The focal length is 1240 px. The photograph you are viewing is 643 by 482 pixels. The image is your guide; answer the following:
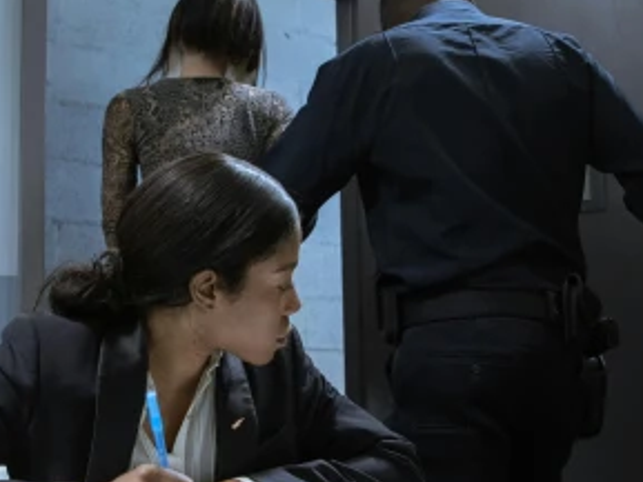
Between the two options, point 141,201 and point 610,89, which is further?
point 610,89

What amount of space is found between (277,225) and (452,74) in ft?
3.10

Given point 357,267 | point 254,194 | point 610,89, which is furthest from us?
point 357,267

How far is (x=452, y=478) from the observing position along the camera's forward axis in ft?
7.41

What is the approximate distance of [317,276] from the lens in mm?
4912

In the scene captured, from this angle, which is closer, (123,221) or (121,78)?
(123,221)

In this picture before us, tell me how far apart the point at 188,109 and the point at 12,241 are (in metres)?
0.50

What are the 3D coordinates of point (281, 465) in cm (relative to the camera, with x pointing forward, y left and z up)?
(164, 5, -30)

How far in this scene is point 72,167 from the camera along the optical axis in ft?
14.1

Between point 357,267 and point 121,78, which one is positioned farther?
point 121,78

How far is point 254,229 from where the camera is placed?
161cm

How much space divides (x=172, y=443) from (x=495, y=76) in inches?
46.9

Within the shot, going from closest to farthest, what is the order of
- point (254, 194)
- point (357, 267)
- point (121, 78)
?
point (254, 194) → point (357, 267) → point (121, 78)

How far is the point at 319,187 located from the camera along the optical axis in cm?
258

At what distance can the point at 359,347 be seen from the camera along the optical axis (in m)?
3.30

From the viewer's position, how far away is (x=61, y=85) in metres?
4.32

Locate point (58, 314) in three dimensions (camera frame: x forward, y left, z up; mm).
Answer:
(1598, 345, -96)

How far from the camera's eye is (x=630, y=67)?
3051 mm

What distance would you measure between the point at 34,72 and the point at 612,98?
49.7 inches

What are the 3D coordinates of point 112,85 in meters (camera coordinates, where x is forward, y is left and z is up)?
(4.45, 0.76, 0.57)

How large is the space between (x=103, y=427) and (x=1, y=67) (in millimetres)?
1514

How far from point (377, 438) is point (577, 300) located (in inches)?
32.6

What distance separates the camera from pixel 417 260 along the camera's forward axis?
2428 mm
